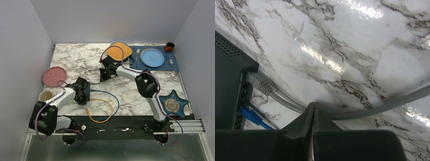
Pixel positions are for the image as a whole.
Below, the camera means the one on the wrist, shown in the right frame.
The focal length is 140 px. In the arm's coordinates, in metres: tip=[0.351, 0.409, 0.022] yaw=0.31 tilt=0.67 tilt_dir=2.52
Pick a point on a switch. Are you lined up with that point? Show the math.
Switch: pixel (223, 82)
Spot straight below the gripper: (316, 103)
Gap right in the image ≈ -0.116 m
Gap up in the image ≈ 0.017 m
Image right, in the arm's axes = (cos(yaw), sin(yaw)) = (cos(0.31), sin(0.31)) = (0.952, 0.305)
Image up, in the arm's axes = (-sin(yaw), cos(yaw)) = (-0.305, 0.952)
Move = gap right · image right + gap up · image up = -0.116 · (0.952, 0.305) + 0.017 · (-0.305, 0.952) = (-0.116, -0.019) m
New position = tip + move = (0.351, 0.409) + (-0.116, -0.019) = (0.235, 0.390) m
Length of the move = √((-0.116)² + (-0.019)²) = 0.118 m
Lined up (within 0.02 m)? 0.118 ≥ 0.02, so no
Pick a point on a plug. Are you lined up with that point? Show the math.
Plug: pixel (262, 85)
Spot straight below the gripper: (316, 103)
Gap right in the image ≈ -0.061 m
Gap up in the image ≈ 0.016 m
Image right, in the arm's axes = (cos(yaw), sin(yaw)) = (cos(0.31), sin(0.31)) = (0.952, 0.305)
Image up, in the arm's axes = (-sin(yaw), cos(yaw)) = (-0.305, 0.952)
Move = gap right · image right + gap up · image up = -0.061 · (0.952, 0.305) + 0.016 · (-0.305, 0.952) = (-0.063, -0.003) m
New position = tip + move = (0.351, 0.409) + (-0.063, -0.003) = (0.288, 0.406) m
Length of the move = √((-0.063)² + (-0.003)²) = 0.063 m
Lined up (within 0.02 m)? 0.063 ≥ 0.02, so no
